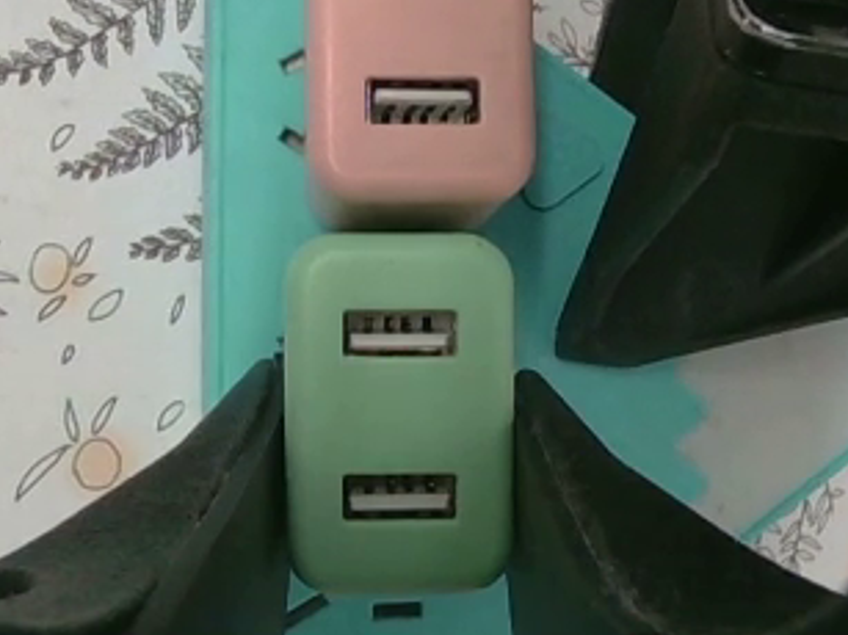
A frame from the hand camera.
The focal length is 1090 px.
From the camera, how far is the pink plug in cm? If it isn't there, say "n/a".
12.0 centimeters.
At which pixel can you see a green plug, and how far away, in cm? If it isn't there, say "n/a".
401,343, 12.0 centimeters
